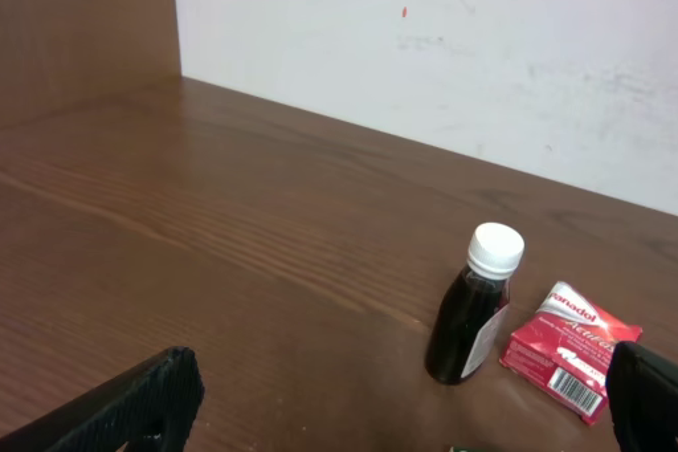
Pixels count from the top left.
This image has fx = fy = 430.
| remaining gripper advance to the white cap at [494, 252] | 135 mm |
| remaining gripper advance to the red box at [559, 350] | 147 mm |
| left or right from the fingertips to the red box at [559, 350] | right |
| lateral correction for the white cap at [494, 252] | right |
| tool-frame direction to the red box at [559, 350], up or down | down |
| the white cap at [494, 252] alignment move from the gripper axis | right 57 mm; down 52 mm |
